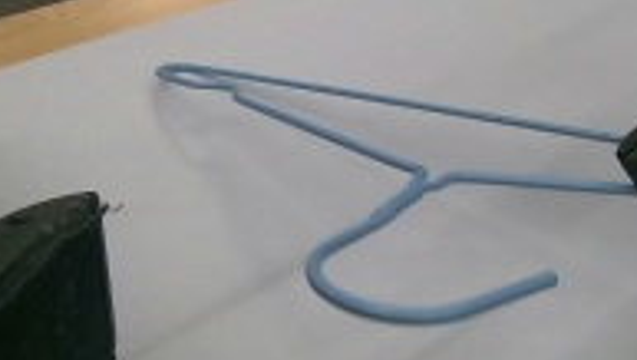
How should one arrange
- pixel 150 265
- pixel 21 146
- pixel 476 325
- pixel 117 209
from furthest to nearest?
pixel 21 146, pixel 117 209, pixel 150 265, pixel 476 325

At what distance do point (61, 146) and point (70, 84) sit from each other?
0.055m

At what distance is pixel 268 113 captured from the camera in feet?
1.265

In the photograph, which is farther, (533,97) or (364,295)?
(533,97)

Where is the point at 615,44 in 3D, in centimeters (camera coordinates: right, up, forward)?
(18.7, 8.5, 44.0)

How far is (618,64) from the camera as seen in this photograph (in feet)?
1.389

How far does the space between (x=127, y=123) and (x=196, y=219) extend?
84mm

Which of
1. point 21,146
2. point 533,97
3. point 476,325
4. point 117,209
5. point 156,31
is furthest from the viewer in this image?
point 156,31

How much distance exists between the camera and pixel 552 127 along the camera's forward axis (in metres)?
0.377

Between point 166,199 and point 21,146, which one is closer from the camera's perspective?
point 166,199

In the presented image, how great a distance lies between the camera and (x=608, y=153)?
14.28 inches

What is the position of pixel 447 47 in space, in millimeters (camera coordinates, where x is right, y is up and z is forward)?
(79, 81, 437)

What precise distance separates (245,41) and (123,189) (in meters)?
0.140

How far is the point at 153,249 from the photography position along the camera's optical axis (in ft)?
1.035

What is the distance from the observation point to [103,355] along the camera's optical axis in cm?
9.1

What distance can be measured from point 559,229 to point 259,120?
16.3cm

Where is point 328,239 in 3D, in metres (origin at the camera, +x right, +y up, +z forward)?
(0.005, -0.026, 0.319)

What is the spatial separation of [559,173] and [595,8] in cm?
18.0

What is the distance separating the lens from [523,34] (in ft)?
1.472

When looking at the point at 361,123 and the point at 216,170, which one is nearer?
the point at 216,170

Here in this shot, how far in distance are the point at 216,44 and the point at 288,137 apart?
10.0cm

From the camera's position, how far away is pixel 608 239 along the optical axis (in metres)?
0.318

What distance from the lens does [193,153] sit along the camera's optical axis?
1.191 feet
